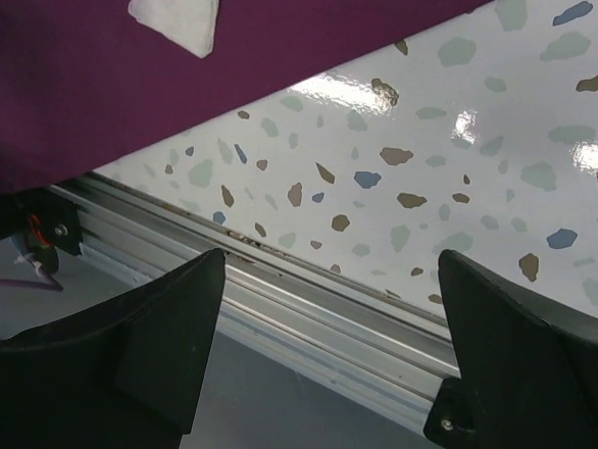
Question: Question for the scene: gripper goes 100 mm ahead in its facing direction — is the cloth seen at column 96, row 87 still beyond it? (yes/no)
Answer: Yes

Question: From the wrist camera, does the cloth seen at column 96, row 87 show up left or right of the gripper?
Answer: Left

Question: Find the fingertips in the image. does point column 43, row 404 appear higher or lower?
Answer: Lower

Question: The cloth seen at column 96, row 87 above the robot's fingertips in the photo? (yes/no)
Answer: Yes

